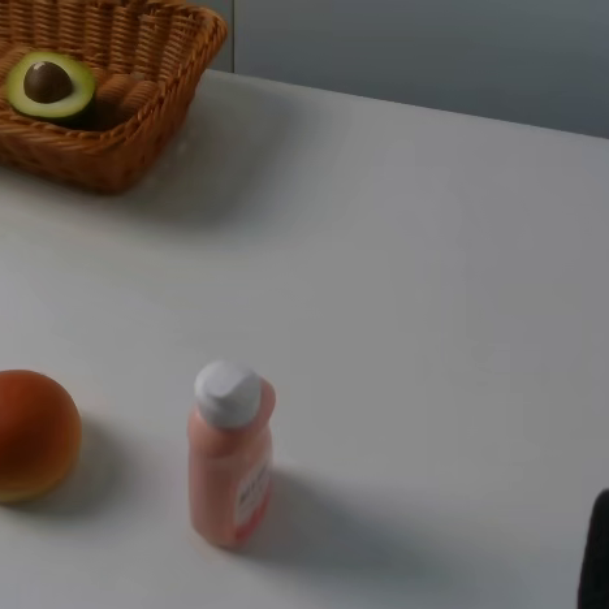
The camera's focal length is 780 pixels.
**The gripper must shift which way to line up with the round orange-red fruit, left or right? Answer in a sentence.**
To line up with the round orange-red fruit, the gripper must shift left.

**quick check: the white cap left or right of the tool tip
Tell me briefly.**
Measured against the claw, the white cap lies left.

**What is the current distance between the fingertips and the basket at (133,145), in centimetres? Answer in a sentence.**
Measured at the fingertips, my distance to the basket is 43.5 cm.

**How far ahead, along the approach direction, is the white cap from the gripper fingers, in centimetres? Answer in a sentence.**
The along-axis distance from the fingertips to the white cap works out to 17.6 cm.

**Forward gap along the tool axis between gripper tips and the round orange-red fruit, in centimetres? Answer in a sentence.**
The along-axis distance from the fingertips to the round orange-red fruit works out to 22.4 cm.

